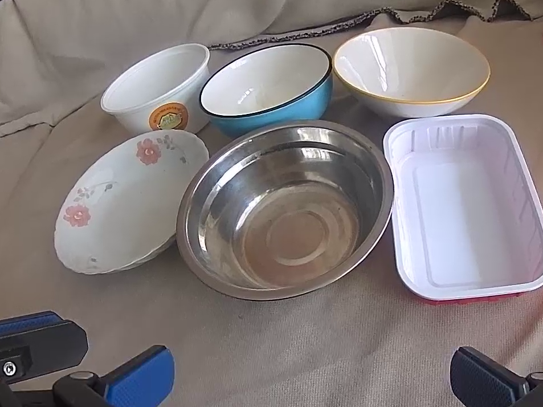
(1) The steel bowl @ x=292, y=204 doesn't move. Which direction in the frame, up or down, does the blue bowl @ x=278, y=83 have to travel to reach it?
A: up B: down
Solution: B
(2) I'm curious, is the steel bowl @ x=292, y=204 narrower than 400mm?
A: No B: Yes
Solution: B
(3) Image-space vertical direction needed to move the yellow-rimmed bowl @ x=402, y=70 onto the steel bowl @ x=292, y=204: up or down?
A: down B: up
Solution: A
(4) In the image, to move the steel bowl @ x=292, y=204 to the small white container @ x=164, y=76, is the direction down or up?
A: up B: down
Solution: A
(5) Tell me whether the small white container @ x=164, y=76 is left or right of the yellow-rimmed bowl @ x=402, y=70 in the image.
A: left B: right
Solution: A
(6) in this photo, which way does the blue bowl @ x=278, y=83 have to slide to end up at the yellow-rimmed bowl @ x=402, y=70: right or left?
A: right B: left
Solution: A
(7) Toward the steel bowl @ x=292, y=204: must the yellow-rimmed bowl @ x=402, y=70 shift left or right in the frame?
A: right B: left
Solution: B
